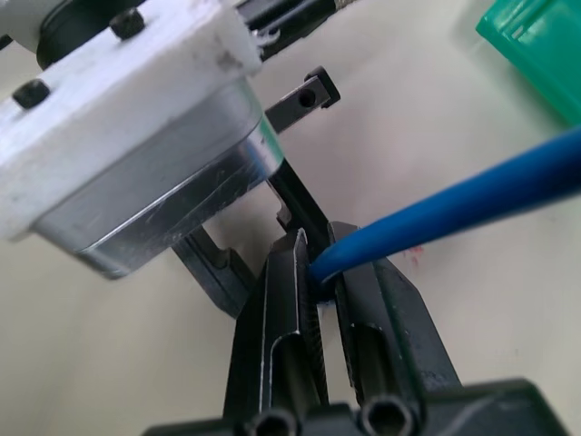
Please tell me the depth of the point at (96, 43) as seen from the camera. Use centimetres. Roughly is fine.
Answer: approximately 7cm
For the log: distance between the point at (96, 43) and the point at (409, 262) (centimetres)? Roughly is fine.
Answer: approximately 14cm
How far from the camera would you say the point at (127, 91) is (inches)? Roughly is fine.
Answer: approximately 2in
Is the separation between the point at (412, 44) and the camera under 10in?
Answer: yes
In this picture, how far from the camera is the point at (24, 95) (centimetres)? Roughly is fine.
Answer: approximately 6cm
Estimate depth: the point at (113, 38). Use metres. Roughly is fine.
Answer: approximately 0.07m
